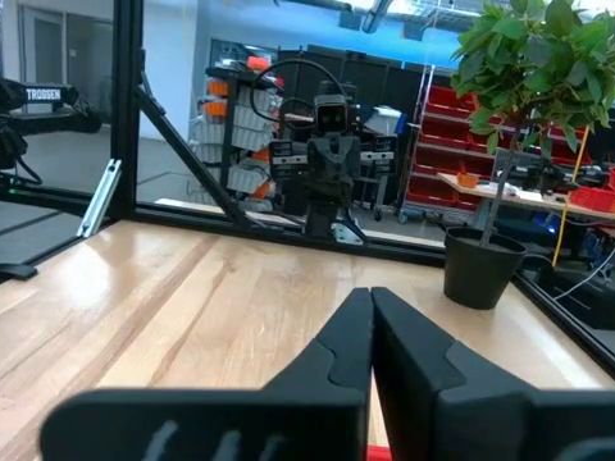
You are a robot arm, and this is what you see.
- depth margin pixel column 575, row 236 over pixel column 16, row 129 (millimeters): 2575
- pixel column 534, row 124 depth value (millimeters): 526
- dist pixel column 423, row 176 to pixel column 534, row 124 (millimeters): 3182
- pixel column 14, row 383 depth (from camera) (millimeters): 337
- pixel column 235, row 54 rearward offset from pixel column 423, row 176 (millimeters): 899
